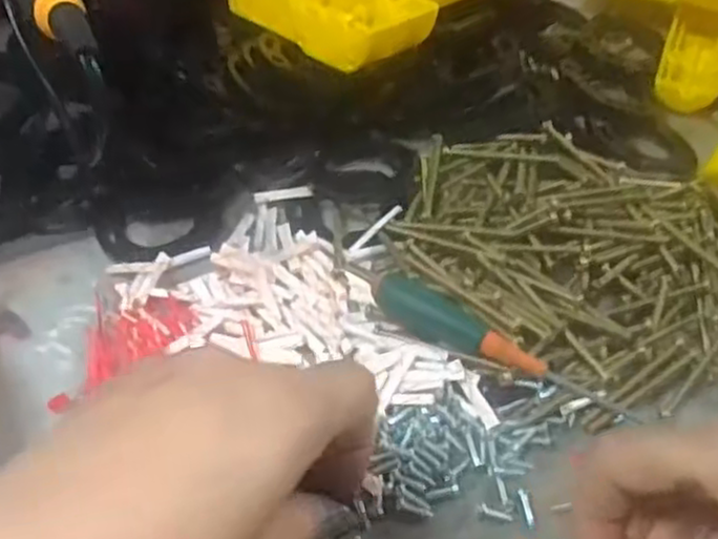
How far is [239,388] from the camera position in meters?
0.183

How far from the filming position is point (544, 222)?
34.4cm

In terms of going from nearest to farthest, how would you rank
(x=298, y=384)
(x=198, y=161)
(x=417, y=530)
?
(x=298, y=384), (x=417, y=530), (x=198, y=161)

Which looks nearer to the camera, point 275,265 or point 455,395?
point 455,395

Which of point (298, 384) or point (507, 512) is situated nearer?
point (298, 384)

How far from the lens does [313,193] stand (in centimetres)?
37.4

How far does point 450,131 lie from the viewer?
1.304 feet

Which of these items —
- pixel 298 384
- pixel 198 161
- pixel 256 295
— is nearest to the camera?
pixel 298 384

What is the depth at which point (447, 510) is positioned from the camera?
27.8 centimetres

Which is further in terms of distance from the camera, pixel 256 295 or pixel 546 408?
pixel 256 295

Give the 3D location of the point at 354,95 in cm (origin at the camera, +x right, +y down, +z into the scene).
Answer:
(-0.3, -8.9, 40.3)

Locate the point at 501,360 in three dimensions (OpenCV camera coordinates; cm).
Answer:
(5.5, 3.6, 30.2)

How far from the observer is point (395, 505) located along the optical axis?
0.902ft

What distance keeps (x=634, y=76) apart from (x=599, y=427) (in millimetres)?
224

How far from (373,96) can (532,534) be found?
23.1 cm

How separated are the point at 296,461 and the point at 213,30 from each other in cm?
29.9

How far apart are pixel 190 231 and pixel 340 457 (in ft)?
0.562

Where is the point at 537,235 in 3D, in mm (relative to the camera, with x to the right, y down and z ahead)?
(80, -15, 351)

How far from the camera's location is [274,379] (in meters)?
0.187

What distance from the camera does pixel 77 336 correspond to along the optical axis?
319mm

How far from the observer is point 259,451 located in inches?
6.96

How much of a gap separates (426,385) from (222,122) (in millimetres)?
176

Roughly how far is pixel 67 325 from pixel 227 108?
0.137 meters
